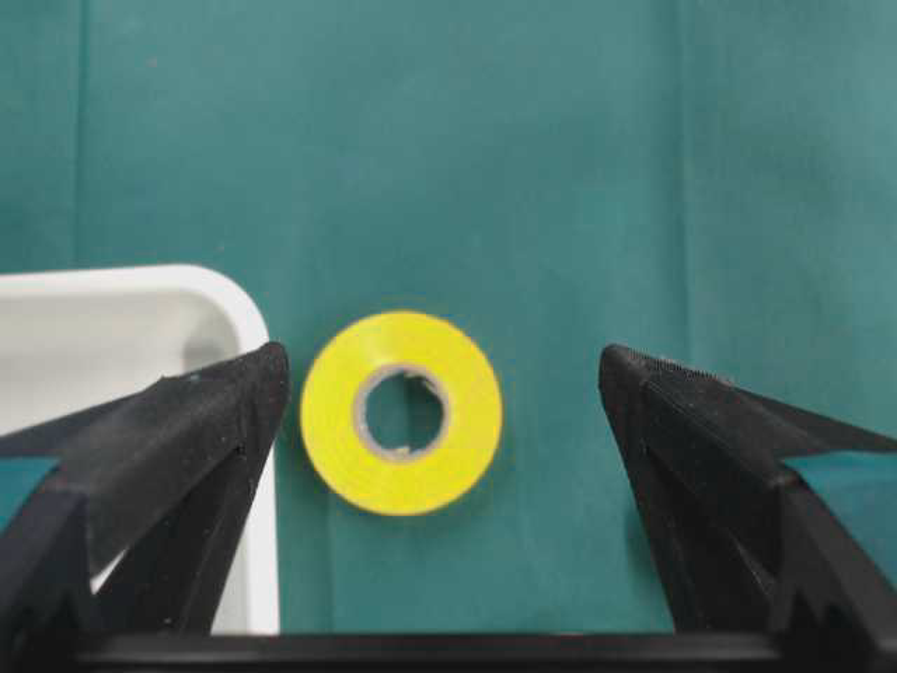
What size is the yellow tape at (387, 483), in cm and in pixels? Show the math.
Physical size: about 7.4 cm
Opposite edges: (329, 485), (472, 342)
Size in pixels = sqrt((472 - 329)^2 + (485 - 342)^2) = 202 px
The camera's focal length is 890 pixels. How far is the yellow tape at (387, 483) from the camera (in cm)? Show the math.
Depth = focal length * physical size / size in pixels = 890 * 7.4 / 202 = 32.6 cm
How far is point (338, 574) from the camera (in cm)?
34.4
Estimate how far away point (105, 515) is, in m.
0.092
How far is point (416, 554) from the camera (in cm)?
34.4
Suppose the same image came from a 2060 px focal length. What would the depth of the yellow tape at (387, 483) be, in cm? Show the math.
Depth = focal length * physical size / size in pixels = 2060 * 7.4 / 202 = 75.5 cm
